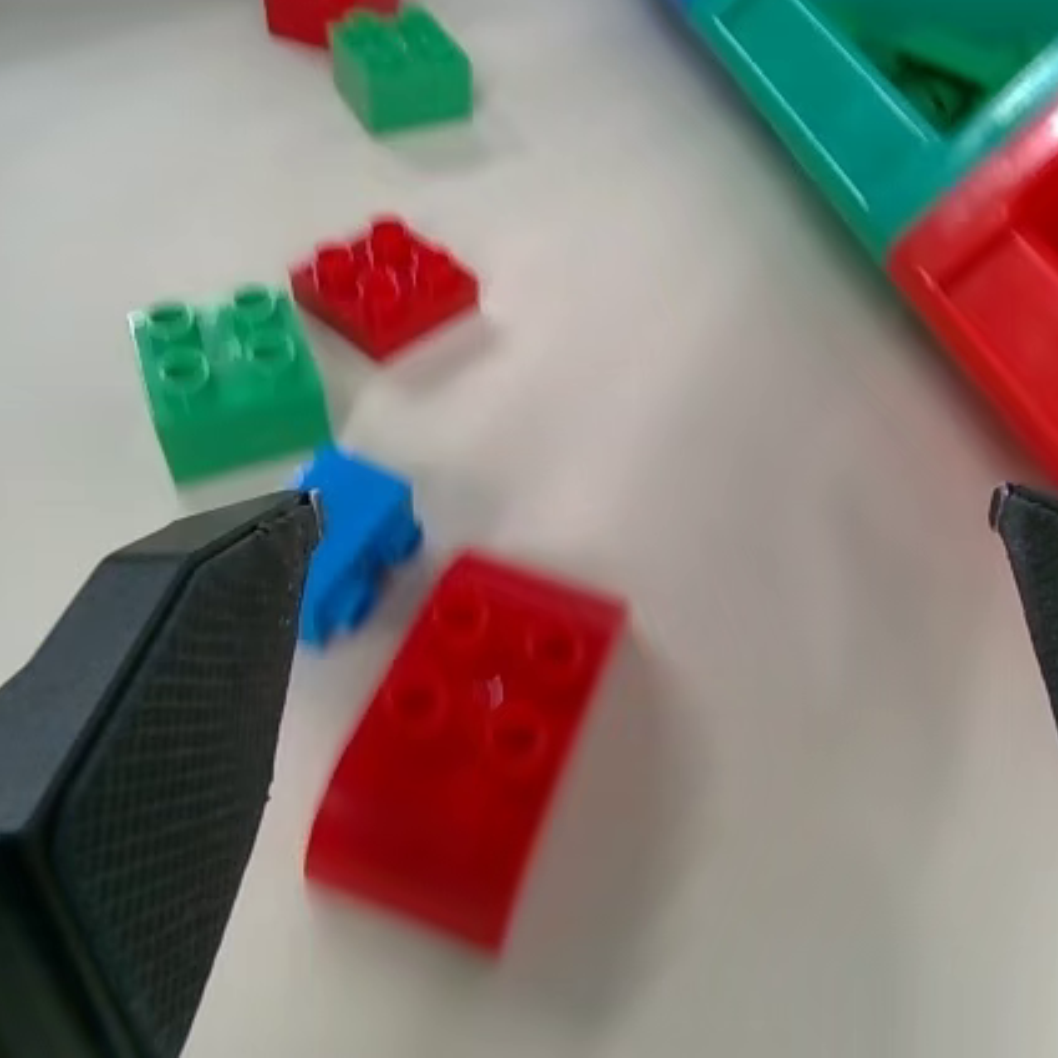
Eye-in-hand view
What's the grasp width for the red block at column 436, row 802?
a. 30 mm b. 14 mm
a.
